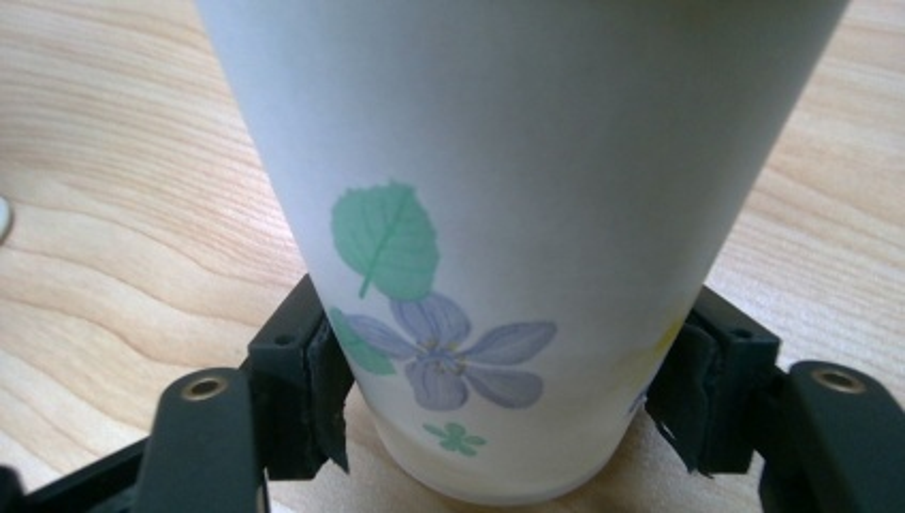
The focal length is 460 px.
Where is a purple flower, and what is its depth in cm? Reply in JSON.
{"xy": [447, 368], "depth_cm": 5.7}
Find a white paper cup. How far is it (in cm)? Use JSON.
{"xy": [513, 144], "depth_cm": 3.6}
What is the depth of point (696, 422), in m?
0.073
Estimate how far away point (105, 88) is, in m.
0.178
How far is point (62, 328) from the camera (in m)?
0.127
